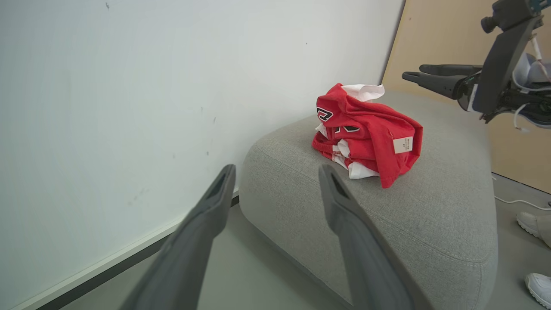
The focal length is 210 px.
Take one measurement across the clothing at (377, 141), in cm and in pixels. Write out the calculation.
True size ≈ 22.7 cm
Opposite edges: (322, 96), (410, 167)
Apparent size = √((410 − 322)² + (167 − 96)²) = 113 px
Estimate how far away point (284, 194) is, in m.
0.461
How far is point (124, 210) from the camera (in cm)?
47.2
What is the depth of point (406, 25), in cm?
115.2
